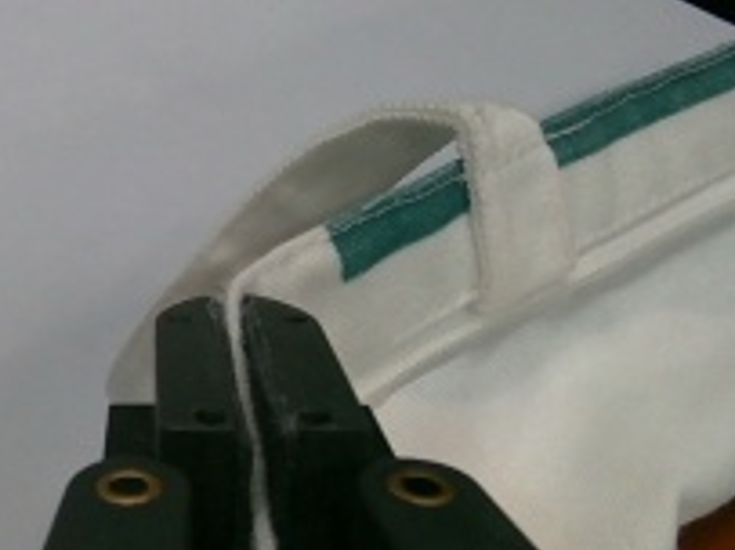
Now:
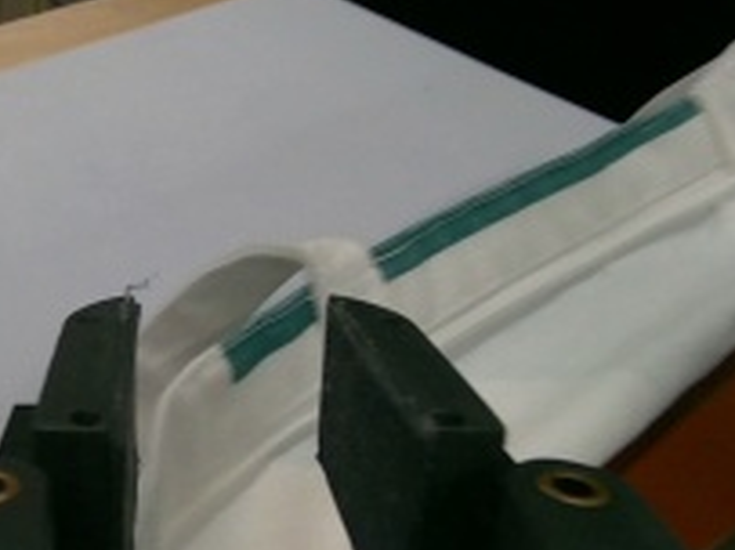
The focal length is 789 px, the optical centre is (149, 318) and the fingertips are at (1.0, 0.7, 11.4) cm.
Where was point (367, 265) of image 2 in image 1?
[537, 143]
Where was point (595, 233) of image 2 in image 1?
out of view
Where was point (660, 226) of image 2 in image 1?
out of view
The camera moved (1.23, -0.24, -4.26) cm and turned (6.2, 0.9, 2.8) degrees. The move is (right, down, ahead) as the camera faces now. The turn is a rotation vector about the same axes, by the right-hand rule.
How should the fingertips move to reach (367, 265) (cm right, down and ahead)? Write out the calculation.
Match in image 1: (537, 143)
Lens distortion: small
With the camera's turn undone = (537, 143) rotated by (-6.2, -0.9, -2.8) degrees = (508, 214)
Parallax in x = 508 - 367 = 141 px
Pixels from centre = 508 - 149 = 359 px
Depth = (focal length · move right - pixels from centre · move ahead) / parallax = (789 · 1.23 - 359 · (-4.26)) / 141 = (970.47 - (-1529.34)) / 141 = 2499.81 / 141 = 17.7 cm
Right of the camera = (x - centre x) · depth / focal length = (367 - 149) · 17.7 / 789 = 4.9 cm
Down from the camera = (y - centre y) · depth / focal length = (265 - 318) · 17.7 / 789 = -1.2 cm
From the fingertips = (right, down, depth) - fingertips = (4.9, -1.2, 17.7) - (1.0, 0.7, 11.4) = (3.9, -1.9, 6.3) cm
Between the fingers? no
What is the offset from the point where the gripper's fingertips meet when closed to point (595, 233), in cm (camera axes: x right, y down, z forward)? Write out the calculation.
Match in image 1: out of view, so can't triangulate
Depth by eye ≈ 23.9 cm
Right of the camera = (x - centre x) · depth / focal length = (595 - 149) · 23.9 / 789 = 13.5 cm
Down from the camera = (y - centre y) · depth / focal length = (233 - 318) · 23.9 / 789 = -2.6 cm
From the fingertips = (right, down, depth) - fingertips = (13.5, -2.6, 23.9) - (1.0, 0.7, 11.4) = (12.5, -3.3, 12.5) cm
Between the fingers? no
